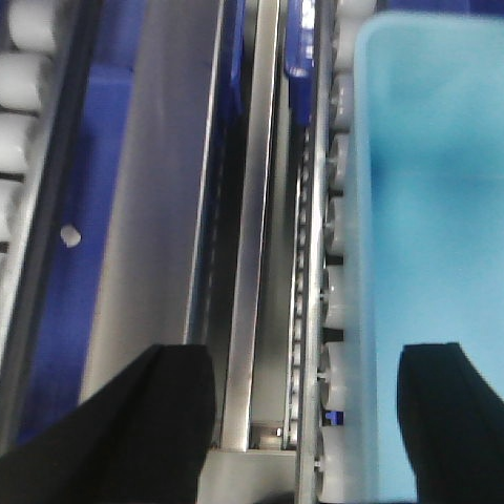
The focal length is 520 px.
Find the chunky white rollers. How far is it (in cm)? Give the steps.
Position in the image: (7, 85)
Opposite edges: (21, 53), (21, 110)
Span in pixels = 110 - 53 = 57 px
True span ≈ 3.0 cm
Depth = focal length * true span / span in pixels = 520 * 3.0 / 57 = 27.4 cm
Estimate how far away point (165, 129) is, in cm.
23.3
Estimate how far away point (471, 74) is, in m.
0.205
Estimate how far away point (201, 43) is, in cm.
24.9
